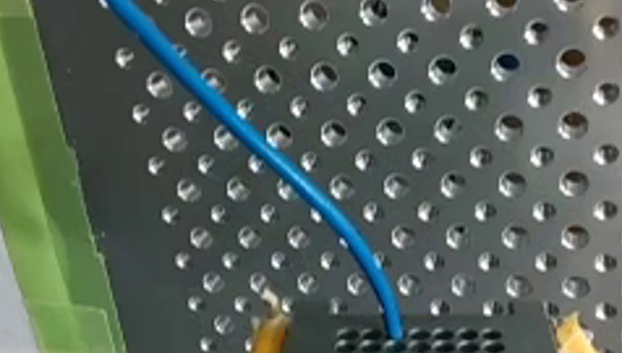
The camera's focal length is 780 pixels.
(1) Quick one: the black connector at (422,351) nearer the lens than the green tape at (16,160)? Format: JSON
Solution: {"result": true}
